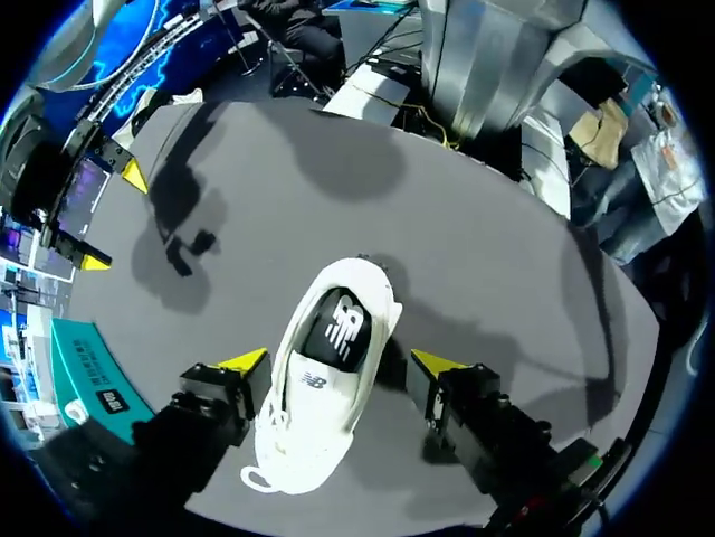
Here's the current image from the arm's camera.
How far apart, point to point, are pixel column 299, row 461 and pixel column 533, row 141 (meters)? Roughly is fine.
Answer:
0.96 meters
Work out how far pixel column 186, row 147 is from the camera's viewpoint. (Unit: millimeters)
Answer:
352 millimeters
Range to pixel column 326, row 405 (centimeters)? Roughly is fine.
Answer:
17 centimeters
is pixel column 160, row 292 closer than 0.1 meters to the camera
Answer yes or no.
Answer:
No
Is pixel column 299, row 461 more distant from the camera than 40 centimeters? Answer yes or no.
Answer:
No
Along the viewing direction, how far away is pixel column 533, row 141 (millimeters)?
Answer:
521 millimeters
